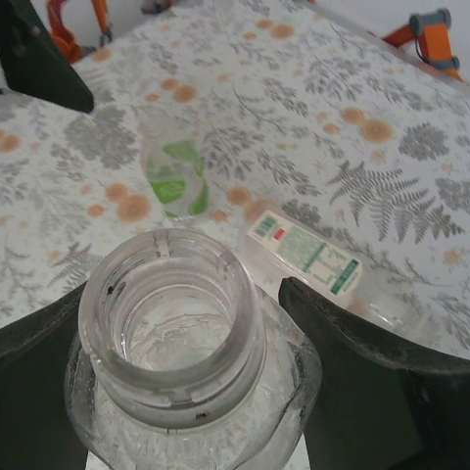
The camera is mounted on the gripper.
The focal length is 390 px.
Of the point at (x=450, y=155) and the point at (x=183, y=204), the point at (x=450, y=155) is lower.
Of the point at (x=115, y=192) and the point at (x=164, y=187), the point at (x=164, y=187) is higher.
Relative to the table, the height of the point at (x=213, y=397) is 12.6 inches.
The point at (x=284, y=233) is 2.5 inches above the table.
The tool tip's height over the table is 10.9 inches.
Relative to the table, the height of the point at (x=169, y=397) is 12.8 inches.
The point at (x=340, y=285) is 2.2 inches above the table.
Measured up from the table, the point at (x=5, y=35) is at 11.3 inches.
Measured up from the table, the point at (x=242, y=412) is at 12.3 inches.
